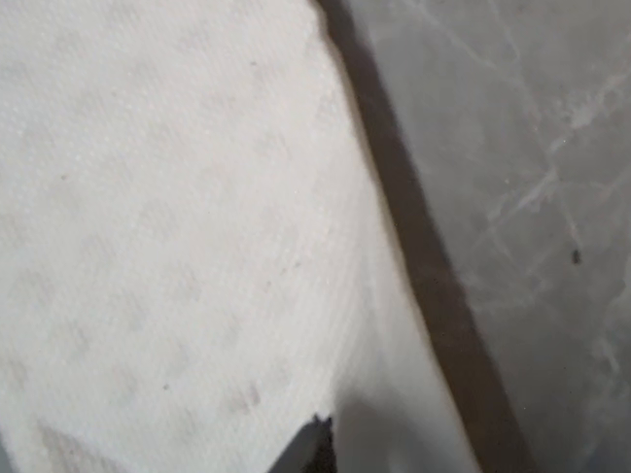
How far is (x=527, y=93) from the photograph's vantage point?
96 millimetres

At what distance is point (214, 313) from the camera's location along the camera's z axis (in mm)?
114

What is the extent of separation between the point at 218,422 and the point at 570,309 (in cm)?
5.9

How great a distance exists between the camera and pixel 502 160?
0.329ft

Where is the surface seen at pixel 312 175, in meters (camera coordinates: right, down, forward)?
(0.000, -0.009, 0.104)

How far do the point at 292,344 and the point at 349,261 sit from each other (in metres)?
0.015

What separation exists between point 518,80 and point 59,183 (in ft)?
0.238

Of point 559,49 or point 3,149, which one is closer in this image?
point 559,49

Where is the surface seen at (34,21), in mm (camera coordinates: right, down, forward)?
(-41, -31, 110)

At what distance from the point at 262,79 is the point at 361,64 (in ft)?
0.049

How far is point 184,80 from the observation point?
10.5 cm

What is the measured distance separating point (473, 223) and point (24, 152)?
7.0 cm

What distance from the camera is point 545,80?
95 millimetres

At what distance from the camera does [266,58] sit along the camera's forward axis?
0.332ft

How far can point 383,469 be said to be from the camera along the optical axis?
0.381 feet

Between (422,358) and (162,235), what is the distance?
0.144 ft

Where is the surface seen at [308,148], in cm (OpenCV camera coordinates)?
(-0.1, -1.3, 10.3)

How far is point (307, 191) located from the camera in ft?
0.344

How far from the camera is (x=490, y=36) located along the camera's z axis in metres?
0.095
